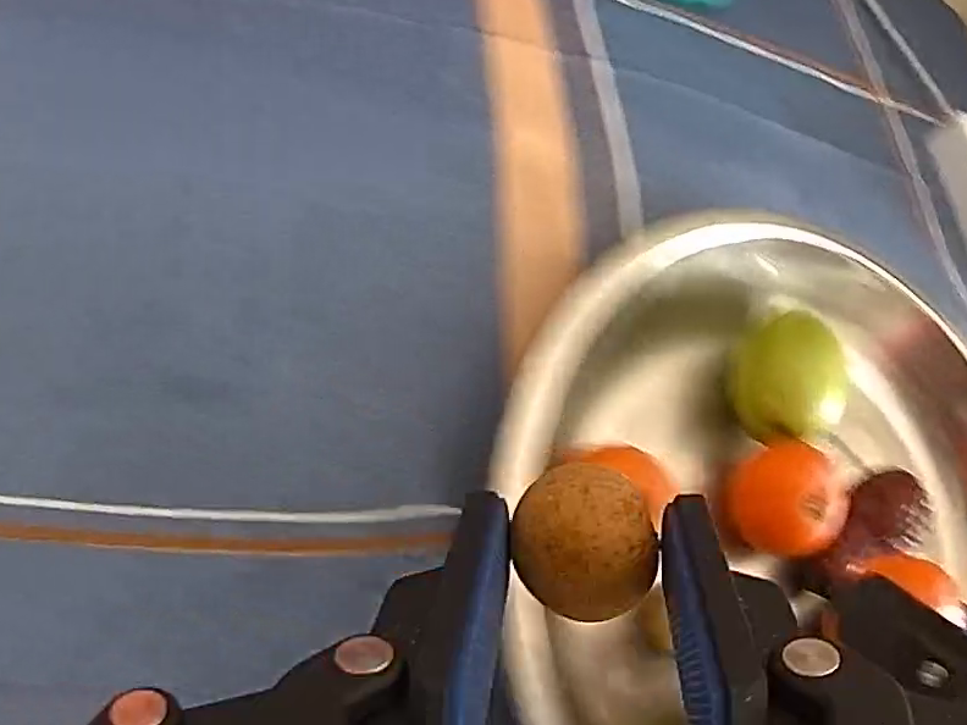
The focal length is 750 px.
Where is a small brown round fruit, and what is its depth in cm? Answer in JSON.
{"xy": [585, 542], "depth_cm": 11.2}
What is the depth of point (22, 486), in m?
0.141
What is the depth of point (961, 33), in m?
0.520
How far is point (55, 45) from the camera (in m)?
0.182
